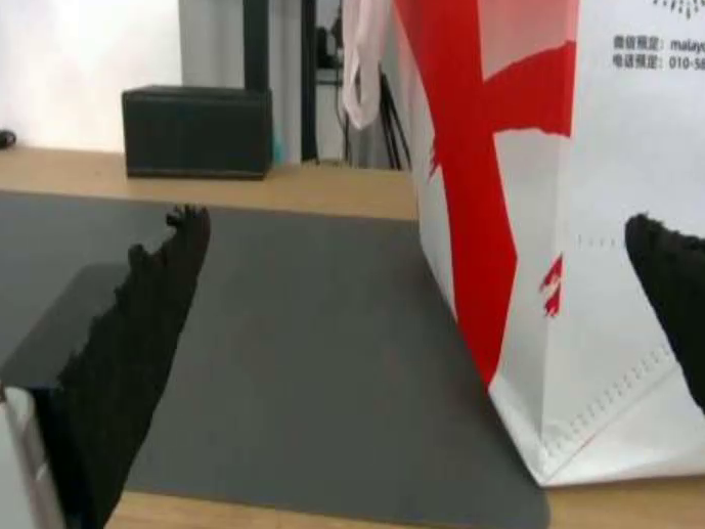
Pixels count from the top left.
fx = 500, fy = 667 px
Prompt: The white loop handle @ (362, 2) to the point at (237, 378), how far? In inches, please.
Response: 8 inches

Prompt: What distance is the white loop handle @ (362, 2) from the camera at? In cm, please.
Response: 29 centimetres

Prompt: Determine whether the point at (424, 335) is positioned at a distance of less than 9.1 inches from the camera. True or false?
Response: false

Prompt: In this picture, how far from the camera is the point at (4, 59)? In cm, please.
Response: 88 centimetres

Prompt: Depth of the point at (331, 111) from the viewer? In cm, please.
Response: 200 centimetres

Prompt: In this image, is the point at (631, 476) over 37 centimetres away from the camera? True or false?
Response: false

